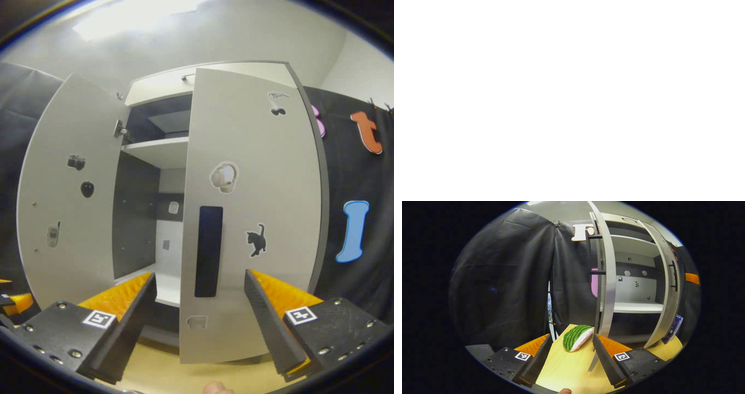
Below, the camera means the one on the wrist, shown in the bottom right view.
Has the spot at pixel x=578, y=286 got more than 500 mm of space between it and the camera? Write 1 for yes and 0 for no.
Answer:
1
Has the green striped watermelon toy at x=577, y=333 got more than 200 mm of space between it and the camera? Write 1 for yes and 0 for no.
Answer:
1
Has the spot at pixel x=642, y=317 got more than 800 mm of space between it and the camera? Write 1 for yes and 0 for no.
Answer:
0
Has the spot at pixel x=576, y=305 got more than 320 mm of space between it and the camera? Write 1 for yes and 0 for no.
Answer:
1
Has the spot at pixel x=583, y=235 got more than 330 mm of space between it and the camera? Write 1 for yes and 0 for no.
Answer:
1
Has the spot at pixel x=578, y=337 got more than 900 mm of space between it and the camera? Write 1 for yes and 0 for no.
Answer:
0
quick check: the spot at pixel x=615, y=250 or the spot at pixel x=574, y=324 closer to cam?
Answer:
the spot at pixel x=615, y=250
